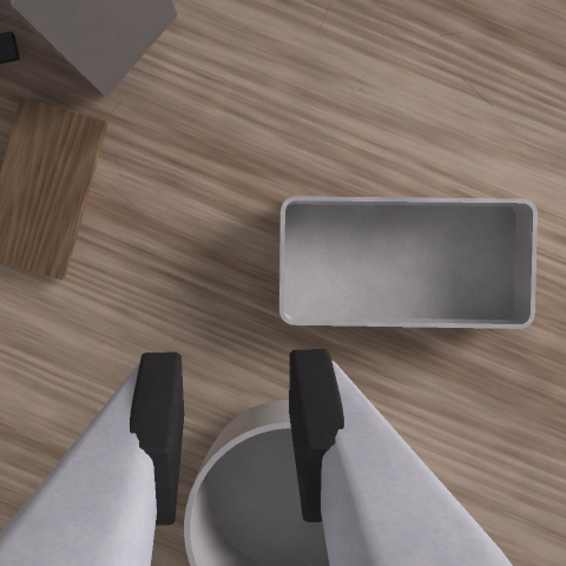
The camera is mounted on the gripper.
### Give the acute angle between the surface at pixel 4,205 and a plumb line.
90°

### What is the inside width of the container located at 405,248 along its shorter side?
42 millimeters

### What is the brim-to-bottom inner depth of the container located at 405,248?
20 millimeters

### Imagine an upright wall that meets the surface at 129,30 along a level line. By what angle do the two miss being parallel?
0°

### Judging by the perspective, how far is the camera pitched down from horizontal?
88°

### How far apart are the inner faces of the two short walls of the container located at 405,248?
86 millimeters

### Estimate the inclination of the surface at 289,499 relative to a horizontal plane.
0°

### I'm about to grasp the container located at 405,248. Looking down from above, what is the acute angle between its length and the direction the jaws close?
2°

